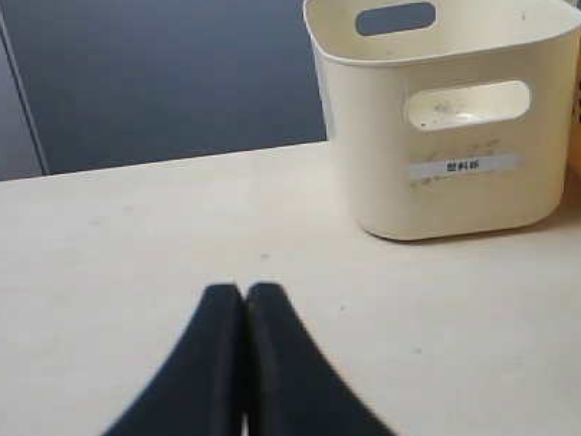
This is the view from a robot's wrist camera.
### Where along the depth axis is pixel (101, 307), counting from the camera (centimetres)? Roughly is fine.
About 53 cm.

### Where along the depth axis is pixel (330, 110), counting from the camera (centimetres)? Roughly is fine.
About 55 cm.

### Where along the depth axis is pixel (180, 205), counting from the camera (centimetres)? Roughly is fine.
About 65 cm.

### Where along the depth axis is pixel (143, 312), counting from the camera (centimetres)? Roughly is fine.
About 51 cm.

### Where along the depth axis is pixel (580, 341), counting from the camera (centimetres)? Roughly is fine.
About 45 cm.

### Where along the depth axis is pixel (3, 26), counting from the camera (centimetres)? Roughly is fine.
About 97 cm.

